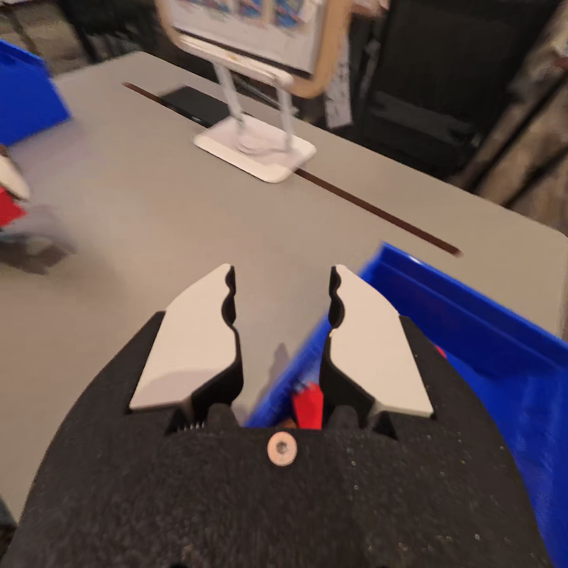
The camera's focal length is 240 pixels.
**Question:** Which one is more distant from the lens: the point at (67, 0) or the point at (121, 165)?
**Answer:** I'd go with the point at (67, 0).

**Question:** How far off is the point at (129, 234) from whoever took this picture (centimeters)?
**Answer:** It's roughly 39.3 cm from the lens.

**Question:** Tell me the distance between the camera and the point at (448, 206). [centimeters]
**Answer:** It's about 45.5 cm away.

**Question:** In three-dimensional space, how far apart are the point at (266, 156) and the point at (465, 174) (centimeters)?
**Answer:** About 185.6 cm apart.

**Question:** If you measured straight from the point at (448, 206) to the point at (303, 354) with a ruler, what would you get (centimeters)?
**Answer:** 44.1 cm or so.

